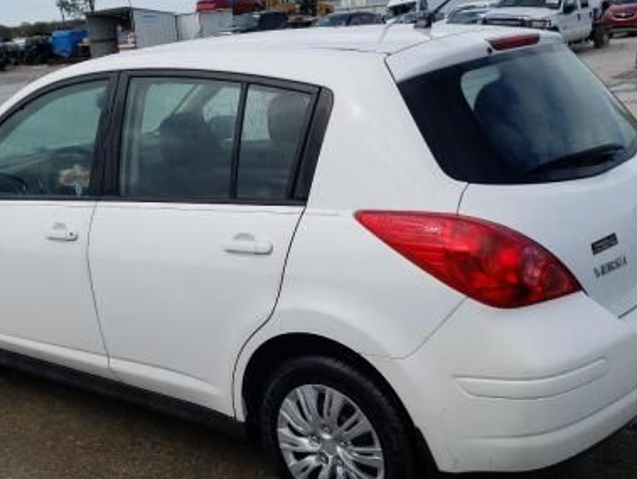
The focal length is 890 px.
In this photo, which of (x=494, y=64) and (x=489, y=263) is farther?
(x=494, y=64)

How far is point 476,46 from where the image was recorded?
3.16m

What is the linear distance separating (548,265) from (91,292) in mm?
1873

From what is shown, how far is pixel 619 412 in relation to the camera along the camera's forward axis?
2783mm

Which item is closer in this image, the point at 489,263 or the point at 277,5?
the point at 489,263

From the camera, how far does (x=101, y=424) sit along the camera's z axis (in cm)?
422

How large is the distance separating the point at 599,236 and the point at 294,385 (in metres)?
1.12

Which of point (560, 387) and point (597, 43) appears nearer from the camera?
point (560, 387)

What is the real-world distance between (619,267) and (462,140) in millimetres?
654

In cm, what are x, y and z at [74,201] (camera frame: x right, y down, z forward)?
(-102, -16, 371)

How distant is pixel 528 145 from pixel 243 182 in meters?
0.99

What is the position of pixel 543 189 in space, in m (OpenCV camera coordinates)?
(0.70, -0.15, 2.80)

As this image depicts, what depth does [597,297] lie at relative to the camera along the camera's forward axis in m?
2.78

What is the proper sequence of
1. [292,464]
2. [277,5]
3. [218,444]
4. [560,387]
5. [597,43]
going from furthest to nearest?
1. [277,5]
2. [597,43]
3. [218,444]
4. [292,464]
5. [560,387]

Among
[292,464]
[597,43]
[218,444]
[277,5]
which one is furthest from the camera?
[277,5]

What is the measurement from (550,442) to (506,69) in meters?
1.33

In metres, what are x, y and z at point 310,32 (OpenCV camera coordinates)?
(-0.03, -0.82, 3.60)

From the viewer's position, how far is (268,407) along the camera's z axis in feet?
10.4

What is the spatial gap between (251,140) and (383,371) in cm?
98

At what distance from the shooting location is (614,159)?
3176 mm

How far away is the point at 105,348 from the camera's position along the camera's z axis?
12.0 ft

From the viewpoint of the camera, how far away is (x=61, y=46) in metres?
47.8

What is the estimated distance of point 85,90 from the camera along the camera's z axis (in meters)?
3.82
